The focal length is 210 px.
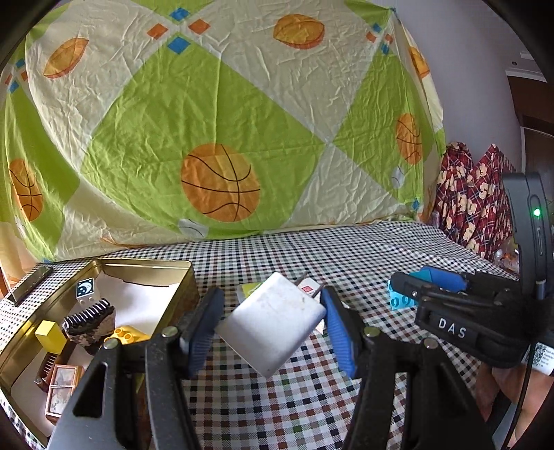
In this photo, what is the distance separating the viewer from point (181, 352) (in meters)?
0.067

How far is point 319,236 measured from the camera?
1.553ft

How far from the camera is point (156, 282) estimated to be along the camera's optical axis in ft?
0.926

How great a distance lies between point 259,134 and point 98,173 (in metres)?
0.340

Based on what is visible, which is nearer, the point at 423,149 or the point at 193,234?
the point at 193,234

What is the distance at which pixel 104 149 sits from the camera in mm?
288

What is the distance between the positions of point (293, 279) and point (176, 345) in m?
0.264

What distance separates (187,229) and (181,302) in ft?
0.798

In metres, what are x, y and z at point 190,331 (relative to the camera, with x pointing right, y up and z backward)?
(-0.033, -0.039, -0.076)

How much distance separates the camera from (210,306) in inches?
3.81

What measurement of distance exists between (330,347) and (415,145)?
0.626m

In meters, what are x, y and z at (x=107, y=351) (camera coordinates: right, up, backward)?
(-0.064, -0.044, -0.055)

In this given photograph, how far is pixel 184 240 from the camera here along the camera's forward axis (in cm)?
43.9

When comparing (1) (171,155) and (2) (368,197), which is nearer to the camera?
(1) (171,155)

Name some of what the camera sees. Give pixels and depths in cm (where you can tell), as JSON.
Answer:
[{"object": "white charger", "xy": [274, 325], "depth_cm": 9.5}, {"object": "yellow block", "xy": [50, 336]}, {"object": "yellow studded brick", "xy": [127, 335], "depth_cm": 14.3}, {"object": "gold tin", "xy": [180, 277]}]

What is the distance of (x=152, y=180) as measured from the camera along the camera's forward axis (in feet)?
1.144

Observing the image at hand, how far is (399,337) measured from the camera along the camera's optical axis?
19.1 cm

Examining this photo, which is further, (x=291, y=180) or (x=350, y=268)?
(x=291, y=180)
